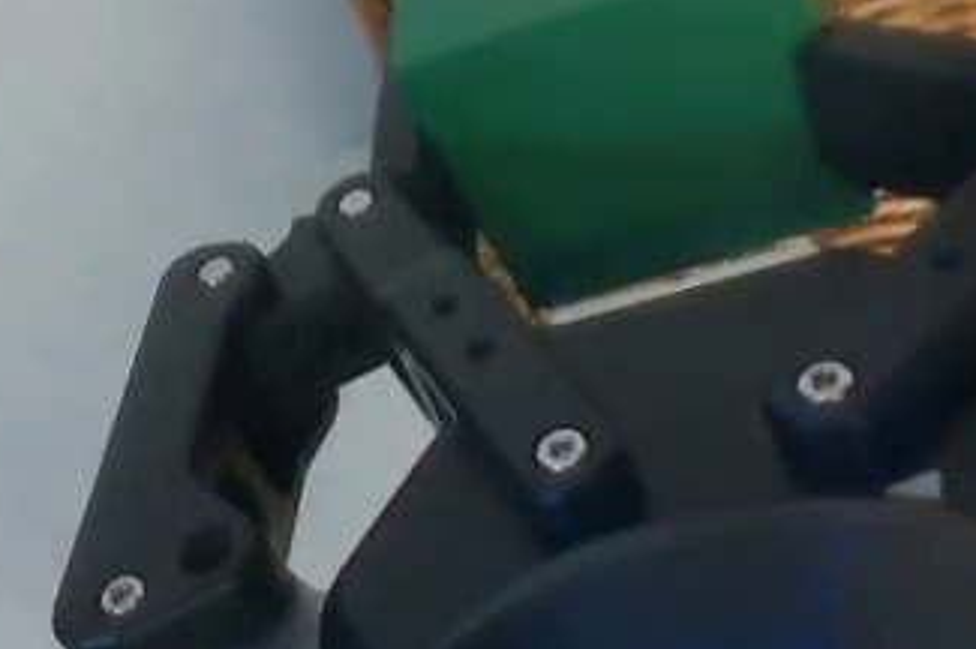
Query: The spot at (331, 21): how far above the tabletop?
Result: Its height is 0.0cm.
